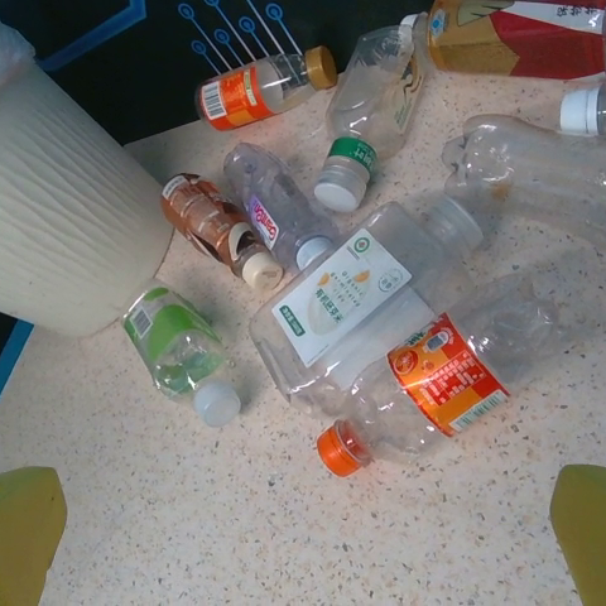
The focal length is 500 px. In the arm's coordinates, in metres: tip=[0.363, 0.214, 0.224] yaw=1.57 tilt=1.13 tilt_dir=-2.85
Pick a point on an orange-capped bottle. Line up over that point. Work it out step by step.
Orange-capped bottle: pixel (429, 392)
Where the gripper would land: (531, 579)
Error right in the image ≈ -0.021 m
Error up in the image ≈ 0.085 m
Image right, in the arm's axes = (cos(yaw), sin(yaw)) = (cos(1.57), sin(1.57)) = (0.001, 1.000)
Image up, in the arm's axes = (-sin(yaw), cos(yaw)) = (-1.000, 0.001)
Move = error right · image right + error up · image up = -0.021 · (0.001, 1.000) + 0.085 · (-1.000, 0.001) = (-0.085, -0.021) m
New position = tip + move = (0.363, 0.214) + (-0.085, -0.021) = (0.278, 0.193) m
Distance to move = √((-0.085)² + (-0.021)²) = 0.088 m
Already lined up (within 0.02 m)? 0.088 ≥ 0.02, so no
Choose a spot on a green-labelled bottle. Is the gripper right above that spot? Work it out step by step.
Green-labelled bottle: pixel (178, 347)
Where the gripper would land: (531, 579)
Error right in the image ≈ -0.206 m
Error up in the image ≈ 0.164 m
Image right, in the arm's axes = (cos(yaw), sin(yaw)) = (cos(1.57), sin(1.57)) = (0.001, 1.000)
Image up, in the arm's axes = (-sin(yaw), cos(yaw)) = (-1.000, 0.001)
Move = error right · image right + error up · image up = -0.206 · (0.001, 1.000) + 0.164 · (-1.000, 0.001) = (-0.164, -0.206) m
New position = tip + move = (0.363, 0.214) + (-0.164, -0.206) = (0.199, 0.008) m
Distance to move = √((-0.164)² + (-0.206)²) = 0.263 m
Lined up (within 0.02 m)? 0.263 ≥ 0.02, so no
